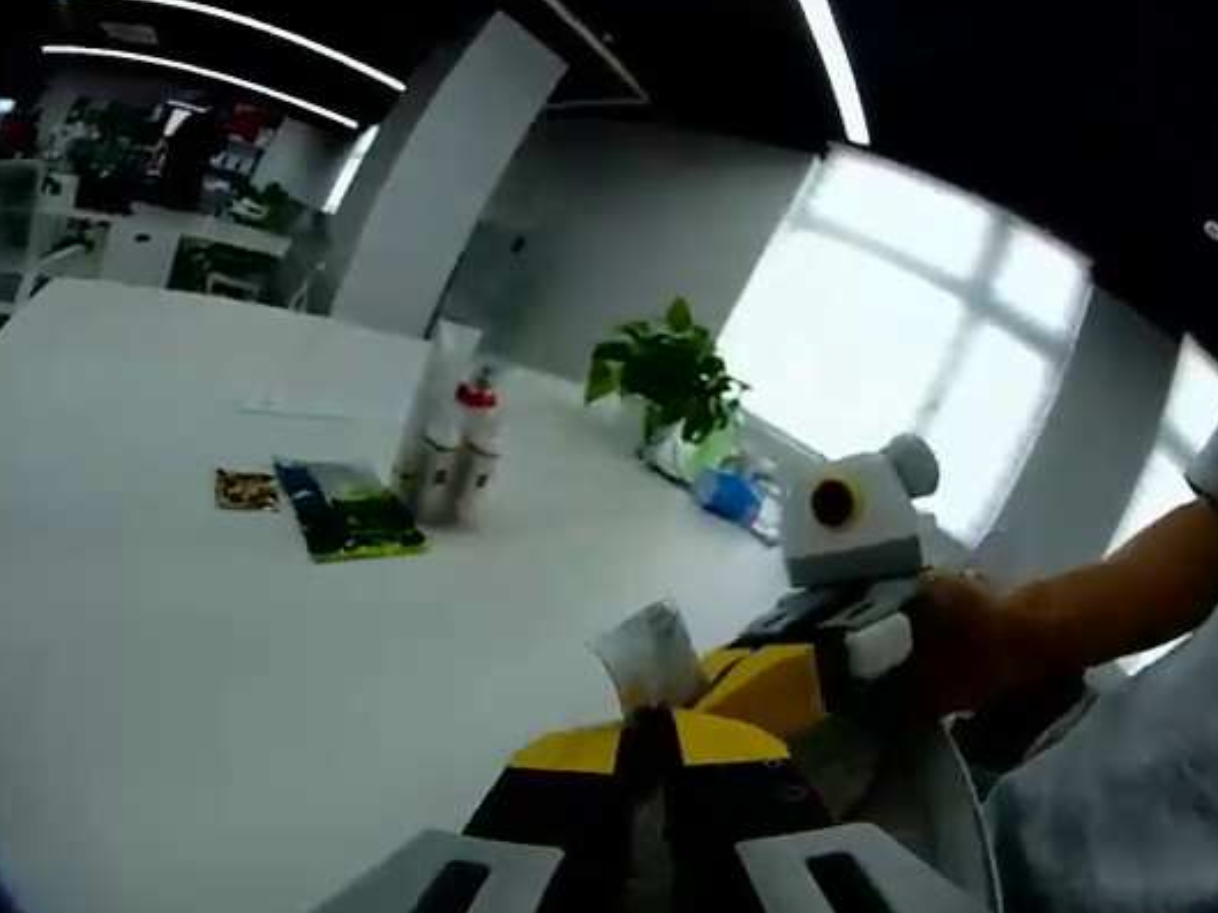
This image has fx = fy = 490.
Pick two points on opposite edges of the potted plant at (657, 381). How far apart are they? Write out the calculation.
Actual size ≈ 36.7 cm
Edge pixels: (621, 328), (699, 442)
Size in the image = √((699 − 621)² + (442 − 328)²) = 138 px
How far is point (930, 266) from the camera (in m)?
2.01
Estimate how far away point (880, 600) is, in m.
0.18
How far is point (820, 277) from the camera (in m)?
2.28
